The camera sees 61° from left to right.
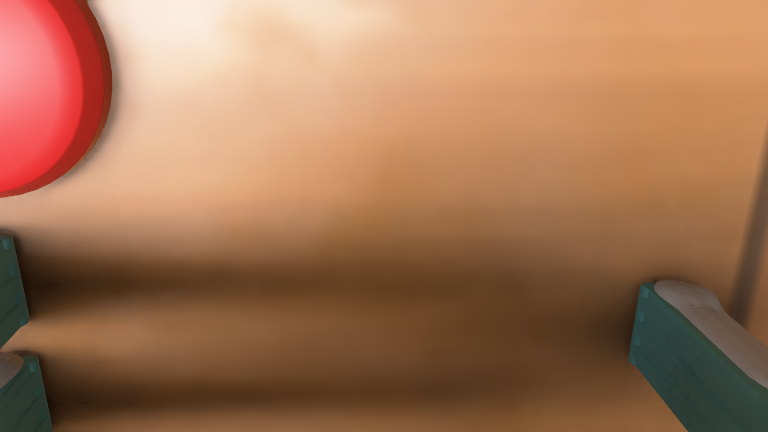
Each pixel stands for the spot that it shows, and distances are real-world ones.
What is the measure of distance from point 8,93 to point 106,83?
0.014 m

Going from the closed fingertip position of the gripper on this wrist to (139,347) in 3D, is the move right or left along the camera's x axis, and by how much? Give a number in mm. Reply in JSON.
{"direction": "left", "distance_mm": 41}

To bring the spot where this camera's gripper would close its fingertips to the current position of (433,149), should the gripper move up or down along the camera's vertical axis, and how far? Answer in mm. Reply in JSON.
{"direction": "up", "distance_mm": 35}

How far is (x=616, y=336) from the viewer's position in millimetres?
136

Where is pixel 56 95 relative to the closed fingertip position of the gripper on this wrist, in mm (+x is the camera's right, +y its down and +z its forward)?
(-43, -42, -29)

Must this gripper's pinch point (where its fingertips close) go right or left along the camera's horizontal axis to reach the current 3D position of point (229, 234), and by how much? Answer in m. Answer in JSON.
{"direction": "left", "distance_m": 0.021}

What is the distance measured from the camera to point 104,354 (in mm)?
129

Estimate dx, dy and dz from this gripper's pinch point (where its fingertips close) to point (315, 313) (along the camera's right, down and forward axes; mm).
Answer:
(-5, -3, -1)

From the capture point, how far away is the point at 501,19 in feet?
0.367

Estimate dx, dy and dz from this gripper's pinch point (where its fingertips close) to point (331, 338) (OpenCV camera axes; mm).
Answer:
(-2, 2, 1)

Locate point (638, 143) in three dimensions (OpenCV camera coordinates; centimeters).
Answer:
(4.8, -1.4, 12.1)

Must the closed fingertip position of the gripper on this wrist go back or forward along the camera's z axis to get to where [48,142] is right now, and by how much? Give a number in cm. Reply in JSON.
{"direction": "back", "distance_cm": 2.6}

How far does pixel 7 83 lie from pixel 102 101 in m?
0.014

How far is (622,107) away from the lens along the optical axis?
0.119m

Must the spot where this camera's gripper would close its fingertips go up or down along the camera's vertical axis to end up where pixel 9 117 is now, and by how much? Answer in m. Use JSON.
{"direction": "up", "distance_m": 0.038}

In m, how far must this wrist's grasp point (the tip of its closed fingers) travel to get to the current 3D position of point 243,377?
0.023

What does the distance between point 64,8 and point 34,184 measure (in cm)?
3.0

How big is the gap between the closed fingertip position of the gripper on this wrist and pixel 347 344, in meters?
0.004

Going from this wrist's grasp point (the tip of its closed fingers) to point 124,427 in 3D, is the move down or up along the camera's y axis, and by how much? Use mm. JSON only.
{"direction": "down", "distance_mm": 22}

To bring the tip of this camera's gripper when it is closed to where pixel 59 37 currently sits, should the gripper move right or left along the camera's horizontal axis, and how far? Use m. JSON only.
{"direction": "left", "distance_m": 0.042}
